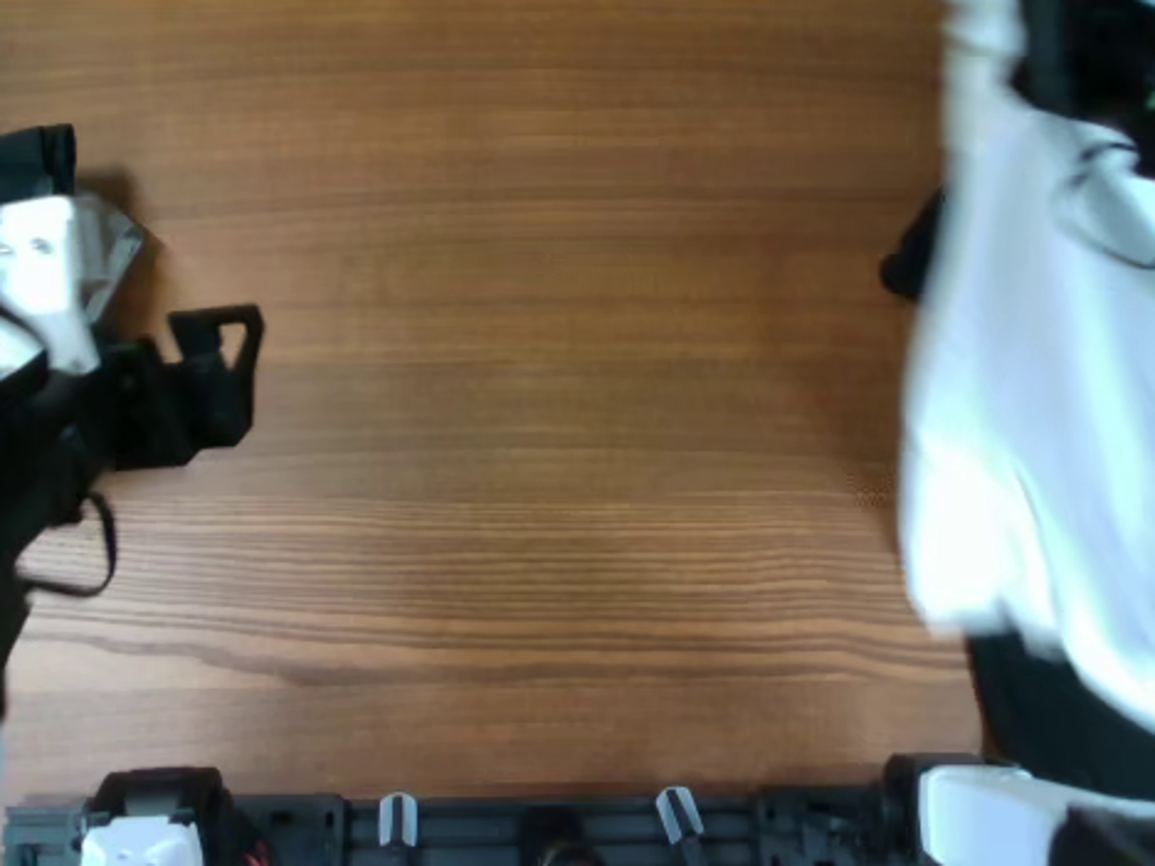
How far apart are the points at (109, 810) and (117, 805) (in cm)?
0.6
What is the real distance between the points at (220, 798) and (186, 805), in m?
0.034
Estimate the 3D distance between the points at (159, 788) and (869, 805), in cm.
45.3
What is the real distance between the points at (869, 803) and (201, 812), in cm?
42.5
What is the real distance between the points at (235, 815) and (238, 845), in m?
0.020
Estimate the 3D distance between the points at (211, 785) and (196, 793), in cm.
2.0
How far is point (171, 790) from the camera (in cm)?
69.2
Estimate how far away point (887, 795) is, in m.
0.707
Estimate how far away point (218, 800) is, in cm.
70.5
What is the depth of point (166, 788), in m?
0.695
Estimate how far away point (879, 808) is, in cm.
71.4
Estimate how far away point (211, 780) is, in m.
0.708
